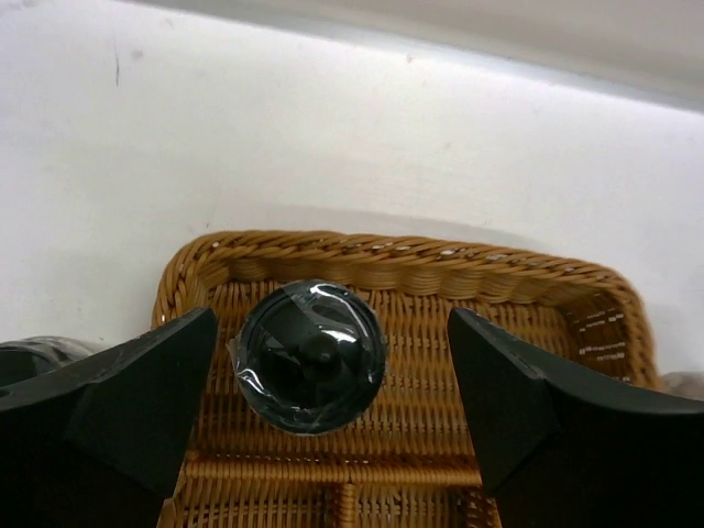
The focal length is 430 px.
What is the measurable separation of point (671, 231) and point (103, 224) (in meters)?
0.45

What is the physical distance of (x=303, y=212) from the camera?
12.21 inches

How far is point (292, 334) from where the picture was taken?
0.558 ft

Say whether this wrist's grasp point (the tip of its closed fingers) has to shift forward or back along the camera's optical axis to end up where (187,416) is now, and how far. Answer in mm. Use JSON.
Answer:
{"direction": "back", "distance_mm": 24}

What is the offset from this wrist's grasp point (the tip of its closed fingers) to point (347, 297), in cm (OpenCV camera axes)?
(0.6, -0.5, 3.0)

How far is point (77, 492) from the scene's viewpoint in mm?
75

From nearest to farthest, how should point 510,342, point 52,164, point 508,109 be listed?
point 510,342, point 52,164, point 508,109

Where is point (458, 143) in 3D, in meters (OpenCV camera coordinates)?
(0.092, -0.103, 0.347)

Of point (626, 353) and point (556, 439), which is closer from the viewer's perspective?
point (556, 439)

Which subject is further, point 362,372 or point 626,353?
point 626,353

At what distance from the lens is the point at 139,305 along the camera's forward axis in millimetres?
277

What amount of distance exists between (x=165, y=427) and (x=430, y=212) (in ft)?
0.85

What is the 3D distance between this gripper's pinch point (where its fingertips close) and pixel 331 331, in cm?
2.5

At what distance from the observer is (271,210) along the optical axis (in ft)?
1.01

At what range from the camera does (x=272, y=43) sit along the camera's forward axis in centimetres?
34.0

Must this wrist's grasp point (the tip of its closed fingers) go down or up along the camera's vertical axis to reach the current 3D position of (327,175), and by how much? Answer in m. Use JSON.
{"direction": "up", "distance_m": 0.087}

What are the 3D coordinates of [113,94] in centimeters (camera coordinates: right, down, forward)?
(-16.7, -12.8, 30.8)

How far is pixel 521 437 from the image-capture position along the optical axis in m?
0.09

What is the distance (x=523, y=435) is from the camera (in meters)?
0.09

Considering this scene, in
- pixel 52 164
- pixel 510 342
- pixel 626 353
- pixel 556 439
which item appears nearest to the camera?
pixel 556 439

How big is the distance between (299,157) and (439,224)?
4.60 inches

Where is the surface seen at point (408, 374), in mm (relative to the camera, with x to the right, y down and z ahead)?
(43, 70, 287)

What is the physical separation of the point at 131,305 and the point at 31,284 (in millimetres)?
63

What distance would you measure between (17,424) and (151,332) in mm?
56

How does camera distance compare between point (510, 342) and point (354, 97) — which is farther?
point (354, 97)

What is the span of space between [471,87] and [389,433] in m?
0.29

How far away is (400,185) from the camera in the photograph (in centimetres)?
32.9
